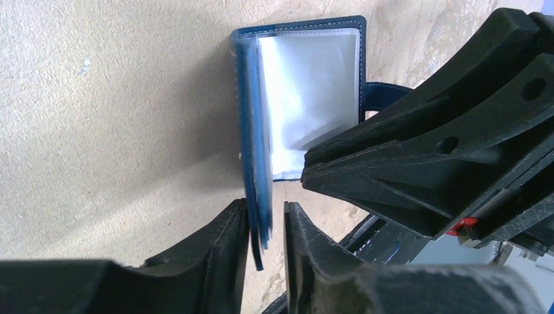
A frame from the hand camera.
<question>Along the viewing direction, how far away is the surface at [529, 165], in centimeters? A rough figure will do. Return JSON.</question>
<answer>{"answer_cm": 11}</answer>
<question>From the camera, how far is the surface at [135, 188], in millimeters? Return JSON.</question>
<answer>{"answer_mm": 153}</answer>
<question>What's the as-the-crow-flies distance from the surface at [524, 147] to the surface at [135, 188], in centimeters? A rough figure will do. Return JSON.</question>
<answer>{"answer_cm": 18}</answer>
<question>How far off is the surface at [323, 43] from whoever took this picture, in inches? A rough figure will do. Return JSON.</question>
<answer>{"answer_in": 6}</answer>
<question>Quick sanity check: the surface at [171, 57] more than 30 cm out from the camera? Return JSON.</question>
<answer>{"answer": false}</answer>
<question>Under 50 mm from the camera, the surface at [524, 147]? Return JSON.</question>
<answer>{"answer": false}</answer>
